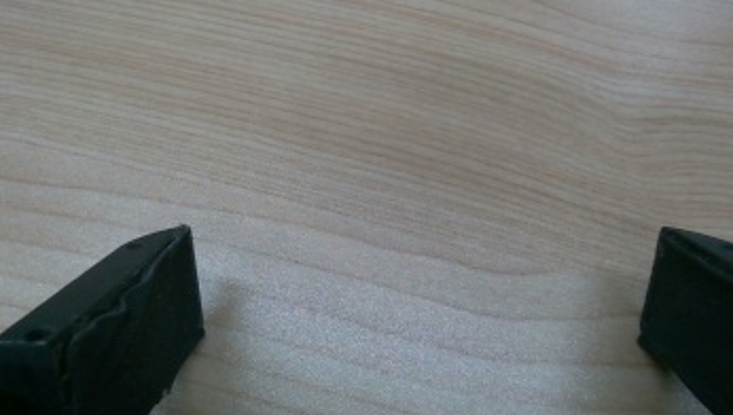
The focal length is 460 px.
What is the distance between the camera and the spot at x=109, y=411?

Roughly 6.1 centimetres.

How far does the camera sit from the spot at x=83, y=293?

Estimated at 6.1 centimetres.

What's the 3D distance the spot at x=469, y=397 to the spot at x=109, y=411?

Looks like 6.2 centimetres.

